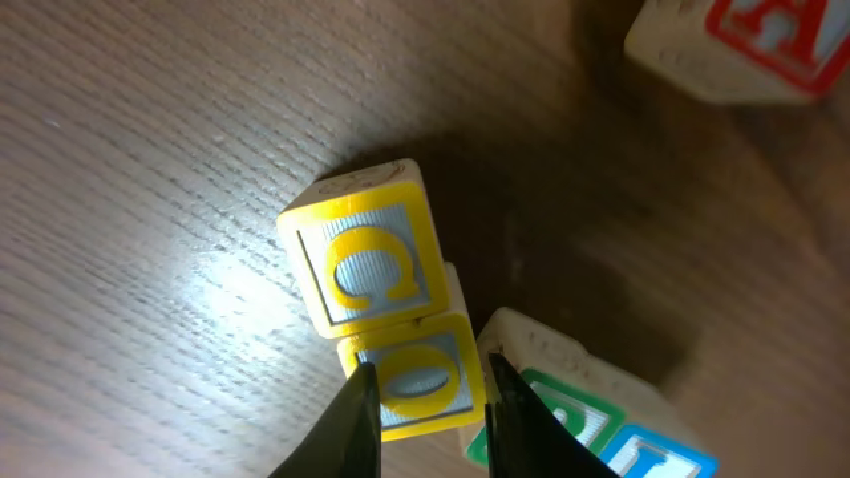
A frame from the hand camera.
Q: Would the right arm have the shorter reach to the cube seen at <741, 51>, if arms stood at the photo's left and right edges?
A: Yes
Q: Hand placement for shoving the cube seen at <741, 51> toward the gripper: right or left side of it, from the camera's view?
A: Right
